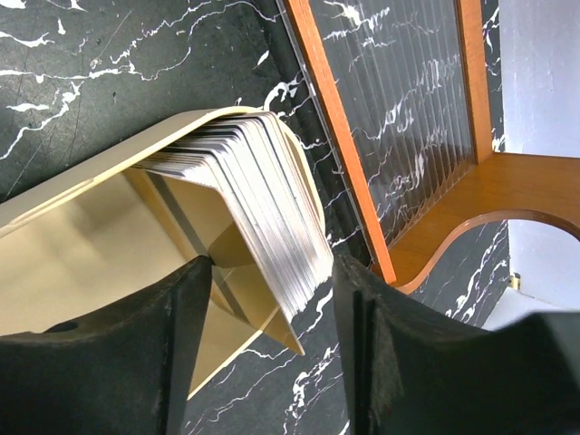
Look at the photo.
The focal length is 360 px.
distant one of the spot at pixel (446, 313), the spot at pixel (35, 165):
The spot at pixel (446, 313).
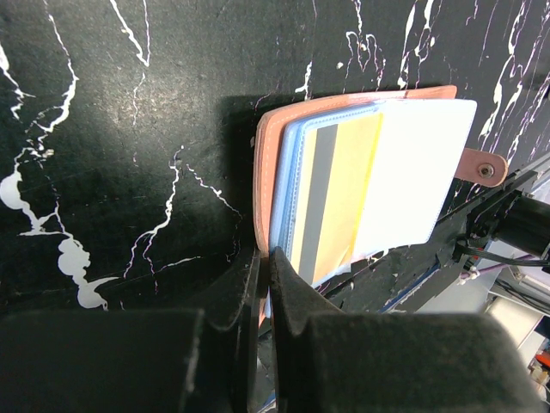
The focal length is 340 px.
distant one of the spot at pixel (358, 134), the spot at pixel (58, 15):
The spot at pixel (358, 134).
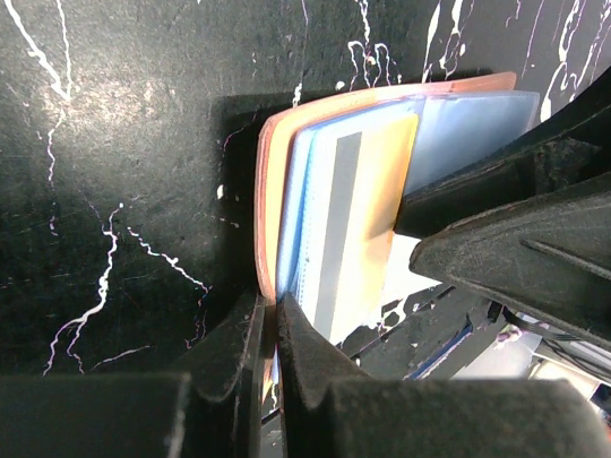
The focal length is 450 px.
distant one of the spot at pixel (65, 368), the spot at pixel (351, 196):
The spot at pixel (351, 196).
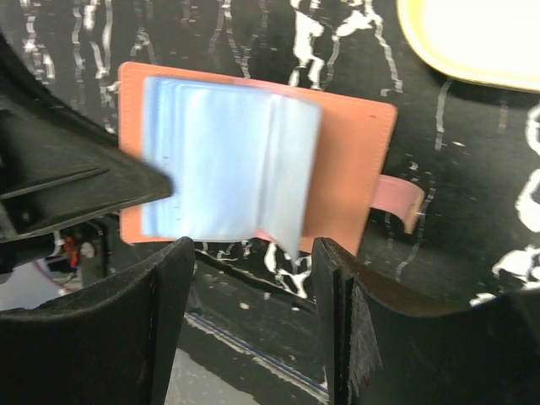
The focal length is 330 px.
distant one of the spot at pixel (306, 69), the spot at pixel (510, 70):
The spot at pixel (306, 69).
